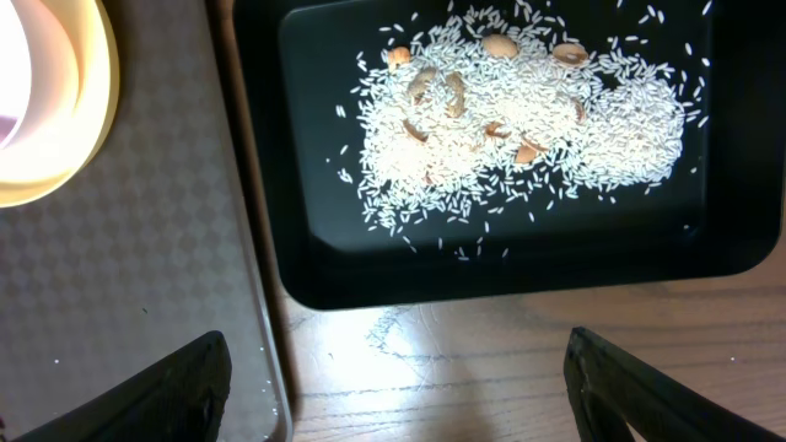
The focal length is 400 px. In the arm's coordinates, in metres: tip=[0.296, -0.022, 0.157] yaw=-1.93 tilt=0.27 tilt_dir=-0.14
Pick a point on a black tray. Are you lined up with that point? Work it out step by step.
Black tray: at (596, 243)
Spot straight below the gripper: (405, 229)
Gap right in the picture: about 0.122 m
Gap up in the picture: about -0.007 m
Picture right, in the arm's axes = (cos(yaw), sin(yaw)) = (cos(-1.93), sin(-1.93)) = (-0.352, -0.936)
Picture up, in the arm's axes = (-sin(yaw), cos(yaw)) = (0.936, -0.352)
Move = gap right * picture right + gap up * picture up = 0.122 * (-0.352, -0.936) + (-0.007) * (0.936, -0.352) = (-0.049, -0.112) m
Target = tip + move = (0.296, -0.022) + (-0.049, -0.112) = (0.247, -0.134) m
Length of the move = sqrt((-0.049)^2 + (-0.112)^2) = 0.122 m
Lined up (within 0.02 m)? 0.122 >= 0.02, so no
